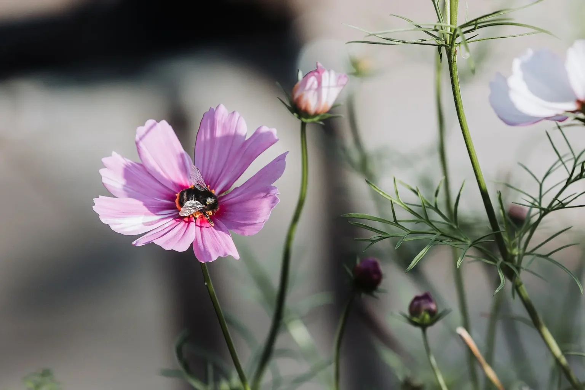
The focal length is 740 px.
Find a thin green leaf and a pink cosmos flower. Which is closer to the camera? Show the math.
Thin green leaf: at (512, 24), depth ≈ 20.9 cm
Pink cosmos flower: at (192, 187), depth ≈ 26.6 cm
Comparison: 20.9 < 26.6
Closer to the camera: thin green leaf
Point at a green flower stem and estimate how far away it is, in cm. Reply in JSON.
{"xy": [494, 219], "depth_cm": 22.6}
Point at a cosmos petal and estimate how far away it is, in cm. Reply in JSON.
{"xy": [227, 148], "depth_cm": 25.4}
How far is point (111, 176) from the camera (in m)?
0.245
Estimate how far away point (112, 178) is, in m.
0.246
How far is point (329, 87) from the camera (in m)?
0.253
